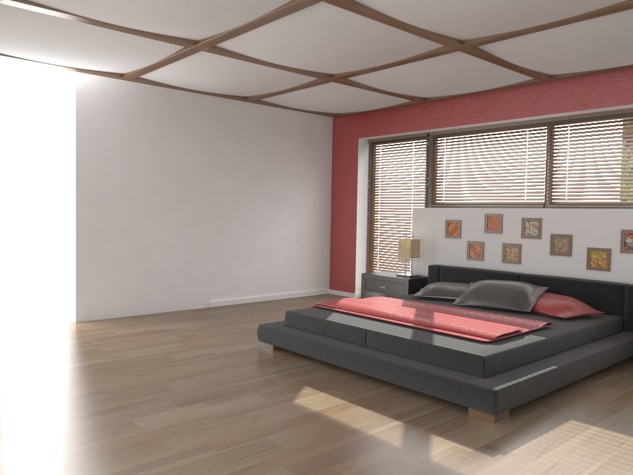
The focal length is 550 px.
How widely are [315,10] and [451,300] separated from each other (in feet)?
9.59

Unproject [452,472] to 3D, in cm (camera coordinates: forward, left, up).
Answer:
(238, -59, -102)

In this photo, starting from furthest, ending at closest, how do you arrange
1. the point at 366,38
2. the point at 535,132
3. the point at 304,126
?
1. the point at 304,126
2. the point at 535,132
3. the point at 366,38

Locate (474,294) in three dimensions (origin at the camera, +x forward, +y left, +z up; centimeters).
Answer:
(486, -140, -51)

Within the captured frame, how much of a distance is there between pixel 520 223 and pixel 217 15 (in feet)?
11.5

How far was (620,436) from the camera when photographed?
111 inches

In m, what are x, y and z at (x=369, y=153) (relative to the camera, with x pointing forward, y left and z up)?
(7.26, -0.70, 1.11)

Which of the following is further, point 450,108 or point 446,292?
point 450,108

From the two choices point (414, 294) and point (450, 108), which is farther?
point (450, 108)

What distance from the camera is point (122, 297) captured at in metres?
5.68

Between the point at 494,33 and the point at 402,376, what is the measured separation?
240 centimetres

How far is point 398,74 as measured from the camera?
4.83 m

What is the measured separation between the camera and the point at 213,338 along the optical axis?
4809 mm

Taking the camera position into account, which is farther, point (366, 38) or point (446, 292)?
point (446, 292)

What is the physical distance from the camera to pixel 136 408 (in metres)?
3.08

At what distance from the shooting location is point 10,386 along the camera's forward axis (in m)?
3.43

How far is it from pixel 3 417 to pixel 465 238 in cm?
450

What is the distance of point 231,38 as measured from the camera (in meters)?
4.00

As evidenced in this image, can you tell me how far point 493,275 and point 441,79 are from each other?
1.97 m

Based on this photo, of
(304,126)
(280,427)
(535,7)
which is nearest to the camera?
(280,427)

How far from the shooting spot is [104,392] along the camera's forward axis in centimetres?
334

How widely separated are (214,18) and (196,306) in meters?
3.59

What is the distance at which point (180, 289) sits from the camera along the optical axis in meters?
6.12
